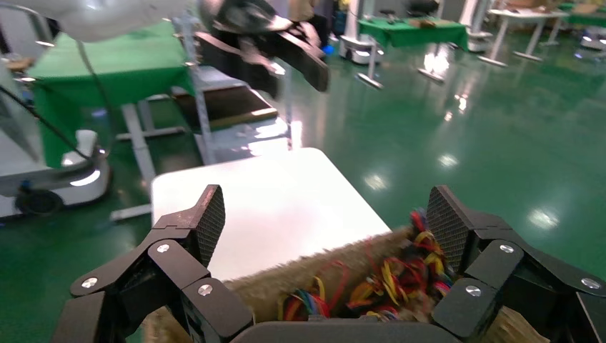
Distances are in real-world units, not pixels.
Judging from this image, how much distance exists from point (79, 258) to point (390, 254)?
5.216 ft

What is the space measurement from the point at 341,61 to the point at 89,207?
3.411 meters

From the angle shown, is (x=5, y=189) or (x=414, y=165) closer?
(x=5, y=189)

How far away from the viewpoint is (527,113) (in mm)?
2745

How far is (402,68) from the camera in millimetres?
3819

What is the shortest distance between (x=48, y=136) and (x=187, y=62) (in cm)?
60.7

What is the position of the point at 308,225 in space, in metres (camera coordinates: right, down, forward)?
(0.008, 0.129, 0.804)

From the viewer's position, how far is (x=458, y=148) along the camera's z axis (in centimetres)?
232.5

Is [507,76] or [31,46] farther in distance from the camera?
[507,76]

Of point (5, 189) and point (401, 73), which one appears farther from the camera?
point (401, 73)

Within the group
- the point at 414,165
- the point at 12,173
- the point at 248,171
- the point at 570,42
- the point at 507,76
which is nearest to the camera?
the point at 248,171

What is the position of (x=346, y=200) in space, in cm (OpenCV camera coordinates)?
(11.7, 7.1, 87.3)

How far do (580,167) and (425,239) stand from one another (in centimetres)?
240.4

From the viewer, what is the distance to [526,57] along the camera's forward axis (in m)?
4.002

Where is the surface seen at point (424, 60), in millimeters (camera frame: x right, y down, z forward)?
(1553, -1498, 4049)

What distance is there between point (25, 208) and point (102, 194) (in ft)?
1.128

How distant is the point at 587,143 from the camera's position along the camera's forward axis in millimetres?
2331

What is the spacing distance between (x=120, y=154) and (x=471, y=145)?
2.583 metres

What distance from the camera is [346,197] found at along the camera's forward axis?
0.884 m

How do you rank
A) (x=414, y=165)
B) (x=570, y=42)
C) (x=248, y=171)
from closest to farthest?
(x=248, y=171), (x=414, y=165), (x=570, y=42)

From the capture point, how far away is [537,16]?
4025mm

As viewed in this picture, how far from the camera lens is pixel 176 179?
0.987 meters

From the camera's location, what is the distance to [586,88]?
315.2 cm
